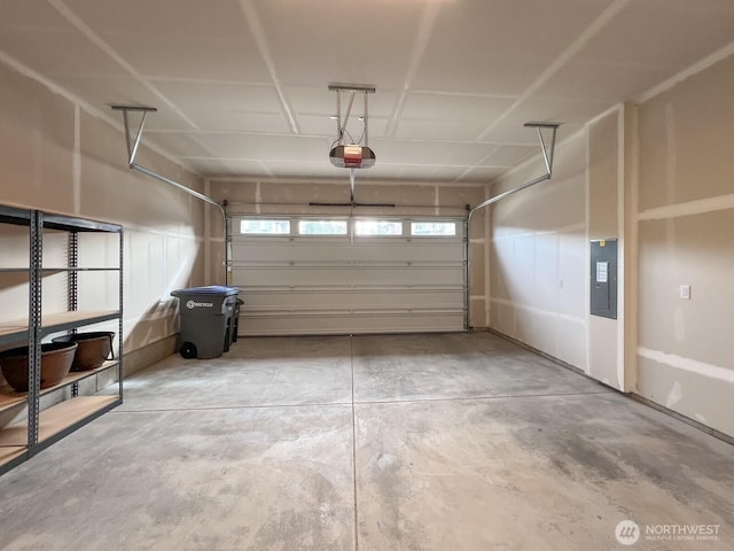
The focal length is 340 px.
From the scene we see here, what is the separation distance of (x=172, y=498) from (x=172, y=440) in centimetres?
71

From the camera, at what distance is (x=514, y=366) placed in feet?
13.6

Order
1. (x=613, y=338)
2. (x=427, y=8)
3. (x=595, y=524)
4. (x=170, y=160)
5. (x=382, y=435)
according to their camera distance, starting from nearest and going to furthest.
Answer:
1. (x=595, y=524)
2. (x=427, y=8)
3. (x=382, y=435)
4. (x=613, y=338)
5. (x=170, y=160)

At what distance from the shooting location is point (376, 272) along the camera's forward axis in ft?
20.4

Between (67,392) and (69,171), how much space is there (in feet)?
6.40

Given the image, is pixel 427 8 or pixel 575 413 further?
pixel 575 413

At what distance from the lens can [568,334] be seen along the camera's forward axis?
402 centimetres

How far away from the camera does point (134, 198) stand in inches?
153

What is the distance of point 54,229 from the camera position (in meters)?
2.87

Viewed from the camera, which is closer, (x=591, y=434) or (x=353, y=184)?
(x=591, y=434)

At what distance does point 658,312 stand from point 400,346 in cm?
325

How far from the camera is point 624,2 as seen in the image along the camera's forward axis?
1874mm

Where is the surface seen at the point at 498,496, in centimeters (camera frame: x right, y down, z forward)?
(71, 119, 180)

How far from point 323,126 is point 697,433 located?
419 cm

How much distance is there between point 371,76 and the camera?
8.70 feet

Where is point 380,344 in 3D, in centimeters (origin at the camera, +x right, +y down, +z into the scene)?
(21, 112, 543)

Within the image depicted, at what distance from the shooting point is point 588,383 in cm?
350

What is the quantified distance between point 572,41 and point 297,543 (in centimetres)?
327

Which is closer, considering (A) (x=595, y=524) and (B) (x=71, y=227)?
(A) (x=595, y=524)

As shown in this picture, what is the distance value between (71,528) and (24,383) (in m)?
1.19

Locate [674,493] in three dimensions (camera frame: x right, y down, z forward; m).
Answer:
(1.68, 1.18, 1.82)

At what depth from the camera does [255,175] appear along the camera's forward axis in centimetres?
570

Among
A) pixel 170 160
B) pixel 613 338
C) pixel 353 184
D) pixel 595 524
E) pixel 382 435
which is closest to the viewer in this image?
pixel 595 524
